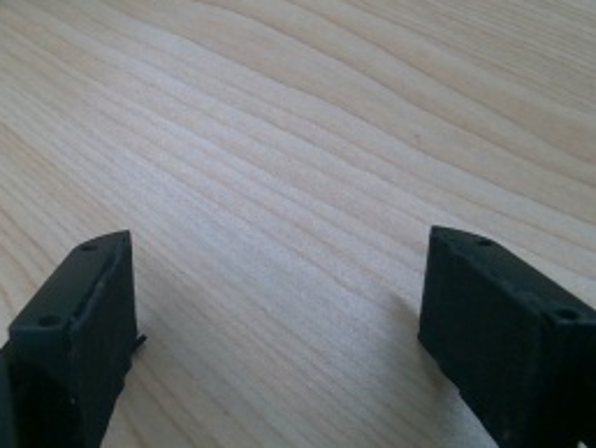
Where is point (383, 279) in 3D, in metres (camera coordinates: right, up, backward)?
(0.019, -0.012, -0.115)

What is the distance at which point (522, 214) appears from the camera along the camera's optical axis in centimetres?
12.8

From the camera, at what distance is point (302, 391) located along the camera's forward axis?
10.0 cm

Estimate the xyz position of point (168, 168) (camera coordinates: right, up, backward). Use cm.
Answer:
(-3.3, 1.4, -12.5)

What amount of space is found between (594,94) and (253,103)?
96 millimetres

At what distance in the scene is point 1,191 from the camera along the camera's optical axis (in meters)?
0.117

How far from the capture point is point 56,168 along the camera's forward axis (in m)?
0.122

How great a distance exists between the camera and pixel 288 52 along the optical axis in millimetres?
151

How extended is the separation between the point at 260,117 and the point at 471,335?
8.2cm

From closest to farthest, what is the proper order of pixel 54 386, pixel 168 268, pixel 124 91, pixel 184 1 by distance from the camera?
pixel 54 386 → pixel 168 268 → pixel 124 91 → pixel 184 1

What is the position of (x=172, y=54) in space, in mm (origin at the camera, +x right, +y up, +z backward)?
(-37, 50, -147)

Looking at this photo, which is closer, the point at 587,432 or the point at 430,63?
the point at 587,432

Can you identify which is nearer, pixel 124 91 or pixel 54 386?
pixel 54 386

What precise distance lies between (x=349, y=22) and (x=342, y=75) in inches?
0.96

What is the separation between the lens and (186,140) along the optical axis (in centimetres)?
13.0

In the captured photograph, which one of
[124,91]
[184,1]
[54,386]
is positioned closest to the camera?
[54,386]

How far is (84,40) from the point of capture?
147mm

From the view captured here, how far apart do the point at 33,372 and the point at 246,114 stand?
94 mm

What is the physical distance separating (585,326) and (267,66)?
110mm

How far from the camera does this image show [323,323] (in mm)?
108

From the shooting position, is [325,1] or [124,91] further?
[325,1]

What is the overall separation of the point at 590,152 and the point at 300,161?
75 millimetres

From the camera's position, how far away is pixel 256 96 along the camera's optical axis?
0.140m
